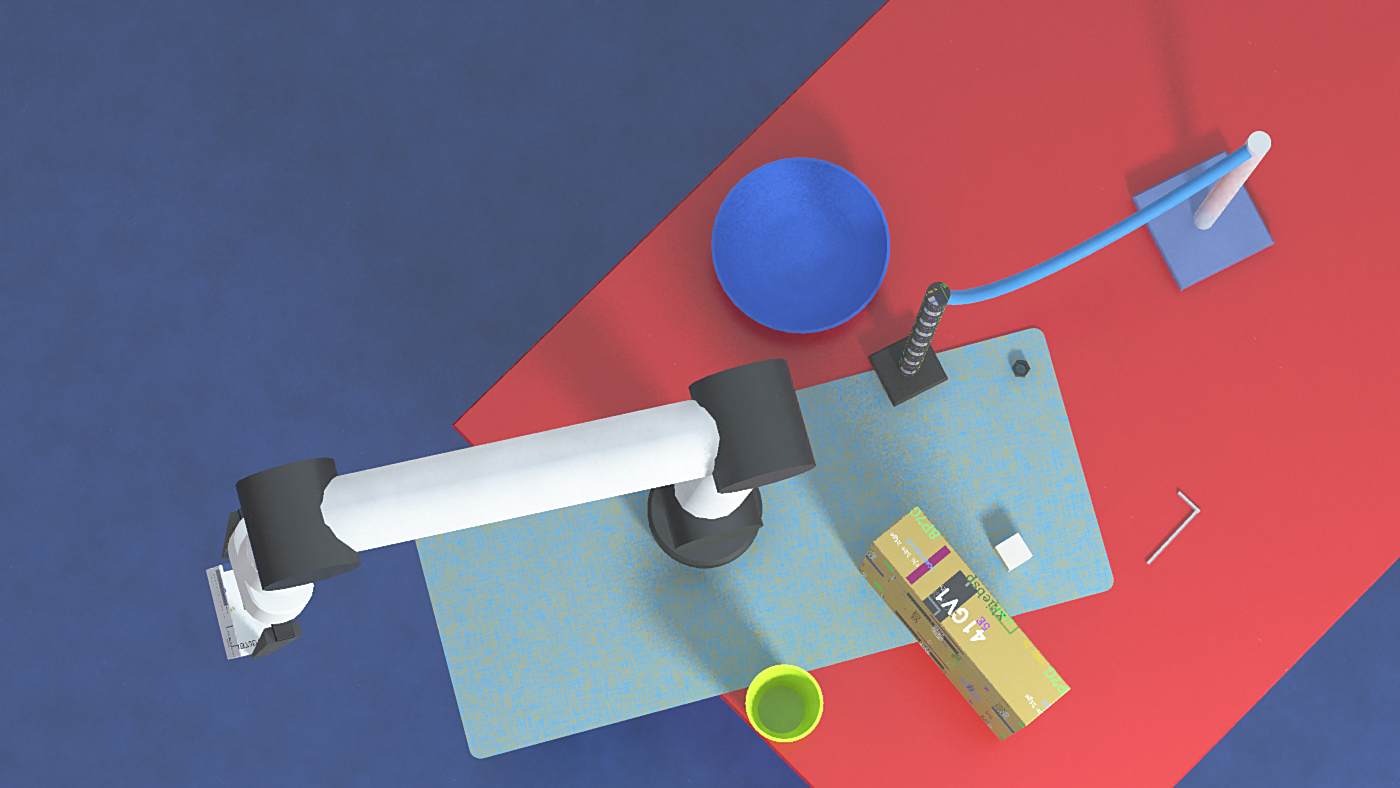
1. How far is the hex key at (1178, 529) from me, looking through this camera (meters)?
Approximately 3.81 m.
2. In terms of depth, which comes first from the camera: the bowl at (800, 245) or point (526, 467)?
Point (526, 467).
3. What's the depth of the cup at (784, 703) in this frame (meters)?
Approximately 3.78 m.
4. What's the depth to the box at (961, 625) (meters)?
Approximately 3.52 m.
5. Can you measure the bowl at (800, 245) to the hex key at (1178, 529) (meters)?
Approximately 0.47 m.
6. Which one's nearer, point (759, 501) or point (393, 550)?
Point (759, 501).
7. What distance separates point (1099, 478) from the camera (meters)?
Approximately 3.82 m.
